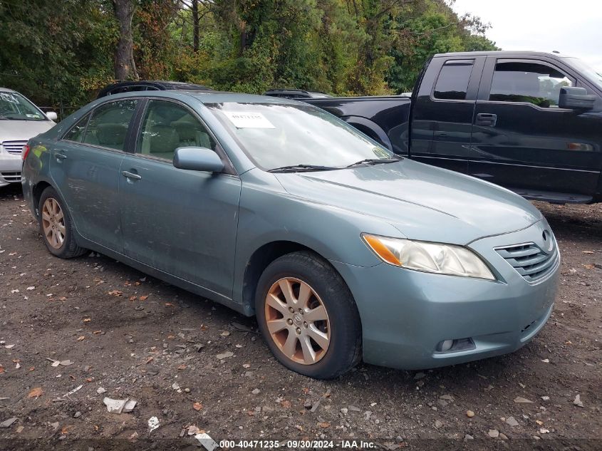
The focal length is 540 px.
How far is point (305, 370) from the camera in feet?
9.62

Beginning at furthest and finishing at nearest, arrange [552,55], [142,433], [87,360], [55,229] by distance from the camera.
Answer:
1. [552,55]
2. [55,229]
3. [87,360]
4. [142,433]

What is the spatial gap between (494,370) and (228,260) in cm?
168

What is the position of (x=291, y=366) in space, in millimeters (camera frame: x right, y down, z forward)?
(-56, 789, 3008)

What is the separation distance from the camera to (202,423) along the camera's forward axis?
258 cm

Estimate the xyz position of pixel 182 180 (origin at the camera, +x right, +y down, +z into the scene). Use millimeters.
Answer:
(-778, -293, 3514)

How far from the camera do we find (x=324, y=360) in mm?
2826

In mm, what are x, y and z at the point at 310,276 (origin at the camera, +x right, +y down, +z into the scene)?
(52, 261, 2777)

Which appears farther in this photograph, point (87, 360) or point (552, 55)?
point (552, 55)

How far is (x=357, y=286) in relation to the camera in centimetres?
263

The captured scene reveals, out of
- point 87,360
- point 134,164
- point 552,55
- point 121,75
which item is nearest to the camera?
point 87,360

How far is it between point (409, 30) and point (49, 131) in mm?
30788

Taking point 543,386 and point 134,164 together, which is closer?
point 543,386

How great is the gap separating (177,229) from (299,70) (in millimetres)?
20168

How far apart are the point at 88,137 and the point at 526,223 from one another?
11.4ft

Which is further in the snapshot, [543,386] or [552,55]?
[552,55]

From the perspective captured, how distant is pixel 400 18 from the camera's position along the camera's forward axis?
3441cm

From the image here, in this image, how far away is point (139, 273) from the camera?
15.2 ft

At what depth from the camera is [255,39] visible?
20516 millimetres

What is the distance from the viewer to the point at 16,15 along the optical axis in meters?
11.6

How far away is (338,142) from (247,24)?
17.7 metres

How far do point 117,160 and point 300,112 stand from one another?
4.69 feet

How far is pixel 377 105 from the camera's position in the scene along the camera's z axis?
6566 mm
